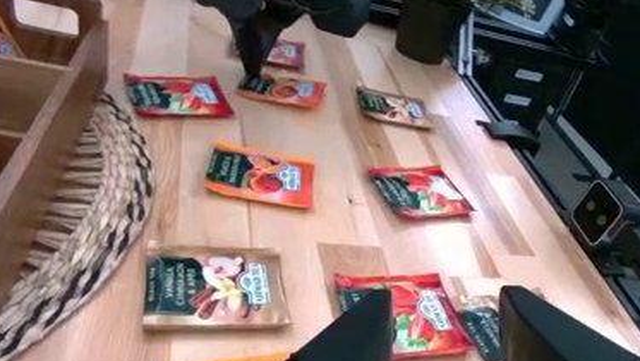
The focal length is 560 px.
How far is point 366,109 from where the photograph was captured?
1.771 ft

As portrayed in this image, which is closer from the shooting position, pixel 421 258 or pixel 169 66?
pixel 421 258

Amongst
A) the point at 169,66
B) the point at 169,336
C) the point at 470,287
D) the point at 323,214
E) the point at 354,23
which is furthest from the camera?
the point at 169,66

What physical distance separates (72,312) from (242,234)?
10.8cm

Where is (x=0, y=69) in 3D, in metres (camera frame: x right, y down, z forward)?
(-0.186, -0.064, 0.363)

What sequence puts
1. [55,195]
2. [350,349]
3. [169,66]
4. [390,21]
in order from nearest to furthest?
[350,349]
[55,195]
[169,66]
[390,21]

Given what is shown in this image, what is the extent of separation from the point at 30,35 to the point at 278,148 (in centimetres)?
18.8

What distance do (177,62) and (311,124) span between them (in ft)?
0.447

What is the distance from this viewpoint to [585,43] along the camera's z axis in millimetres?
806

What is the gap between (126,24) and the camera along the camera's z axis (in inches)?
22.22

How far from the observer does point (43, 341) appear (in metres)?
0.274

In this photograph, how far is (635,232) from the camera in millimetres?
411

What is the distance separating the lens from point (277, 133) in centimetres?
47.1

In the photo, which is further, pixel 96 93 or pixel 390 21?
pixel 390 21

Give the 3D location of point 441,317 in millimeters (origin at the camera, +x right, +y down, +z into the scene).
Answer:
(76, 85, 335)

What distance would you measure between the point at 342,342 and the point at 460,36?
673mm

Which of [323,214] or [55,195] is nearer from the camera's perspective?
[55,195]

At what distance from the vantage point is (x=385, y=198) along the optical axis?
43.1 centimetres

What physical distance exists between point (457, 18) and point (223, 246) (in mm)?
438

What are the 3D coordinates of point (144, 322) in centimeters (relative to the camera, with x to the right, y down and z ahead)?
(-8.7, 7.2, 29.0)

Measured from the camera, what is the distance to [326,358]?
0.244ft

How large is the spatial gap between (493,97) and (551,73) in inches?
3.88

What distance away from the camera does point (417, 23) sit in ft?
2.155
